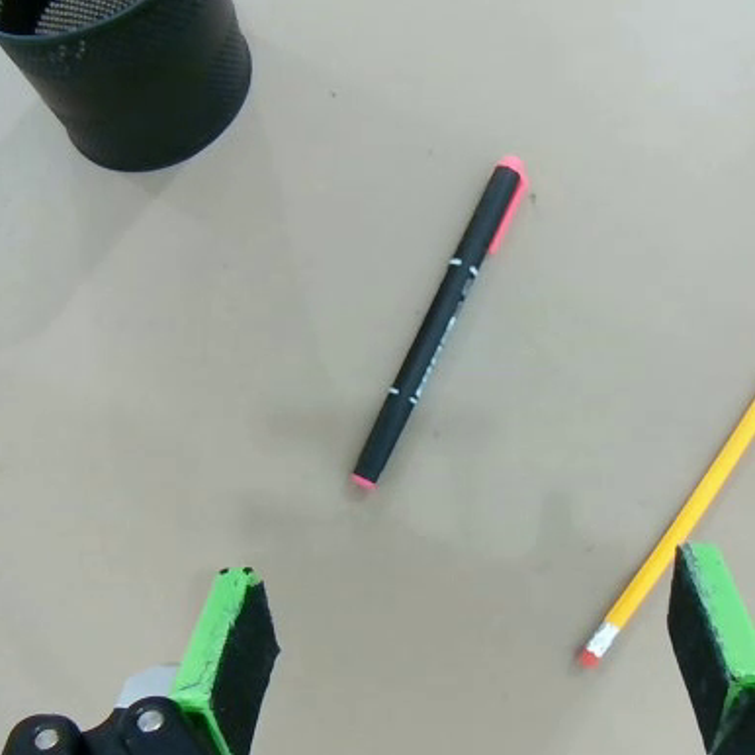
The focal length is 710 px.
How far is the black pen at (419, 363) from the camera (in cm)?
25.7
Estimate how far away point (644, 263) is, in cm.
26.6
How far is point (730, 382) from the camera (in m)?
0.27
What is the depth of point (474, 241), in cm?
24.8
